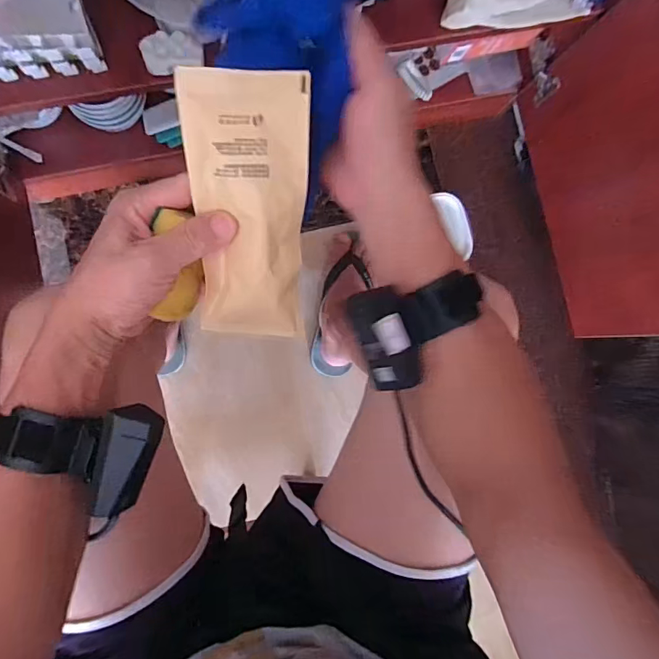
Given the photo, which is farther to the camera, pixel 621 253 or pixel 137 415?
pixel 621 253

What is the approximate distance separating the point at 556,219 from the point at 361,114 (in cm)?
66.2

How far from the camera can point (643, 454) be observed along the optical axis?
2.783 feet

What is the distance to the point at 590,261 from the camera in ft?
2.627

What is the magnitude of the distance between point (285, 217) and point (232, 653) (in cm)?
33.4

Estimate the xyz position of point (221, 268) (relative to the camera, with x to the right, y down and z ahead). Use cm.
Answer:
(-7.7, -4.3, 32.7)

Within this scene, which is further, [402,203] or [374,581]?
[374,581]

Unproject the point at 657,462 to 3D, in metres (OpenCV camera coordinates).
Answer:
(0.562, 0.228, 0.826)

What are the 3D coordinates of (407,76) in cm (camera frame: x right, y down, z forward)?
(13.1, -42.7, 80.1)

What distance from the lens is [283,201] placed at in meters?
0.302

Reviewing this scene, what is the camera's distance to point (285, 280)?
1.067ft

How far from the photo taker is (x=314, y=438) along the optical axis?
2.863 feet

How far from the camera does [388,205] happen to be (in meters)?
0.314

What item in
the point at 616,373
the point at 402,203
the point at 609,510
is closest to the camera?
the point at 402,203

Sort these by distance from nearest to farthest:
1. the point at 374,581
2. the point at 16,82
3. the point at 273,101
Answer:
the point at 273,101 < the point at 374,581 < the point at 16,82

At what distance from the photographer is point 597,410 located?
912 mm

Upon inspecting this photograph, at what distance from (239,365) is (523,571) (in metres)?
0.651

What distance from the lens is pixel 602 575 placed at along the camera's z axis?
0.252 metres

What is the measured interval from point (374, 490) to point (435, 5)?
1.977 ft

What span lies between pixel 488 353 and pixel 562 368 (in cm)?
73.2

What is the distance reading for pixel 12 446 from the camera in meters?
0.271

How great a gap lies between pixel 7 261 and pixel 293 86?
1.790 feet

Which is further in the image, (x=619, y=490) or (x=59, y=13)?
(x=619, y=490)
